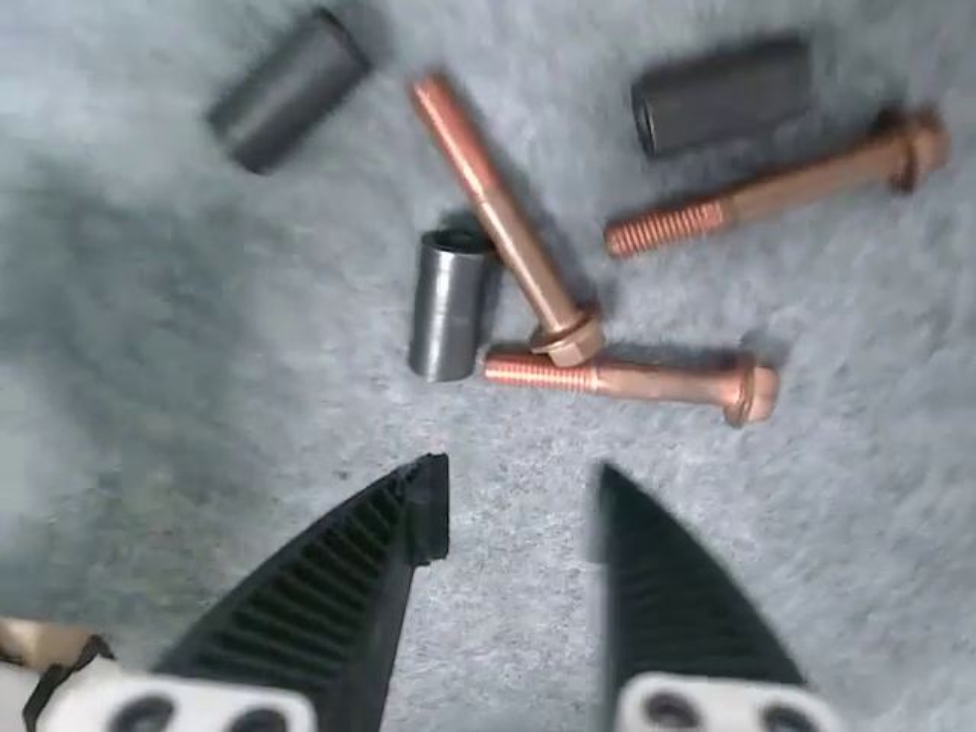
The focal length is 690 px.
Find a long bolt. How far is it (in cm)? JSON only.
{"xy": [568, 336], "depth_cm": 16.4}
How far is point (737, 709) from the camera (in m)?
0.071
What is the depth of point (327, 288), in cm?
17.5
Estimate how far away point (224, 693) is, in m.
0.073
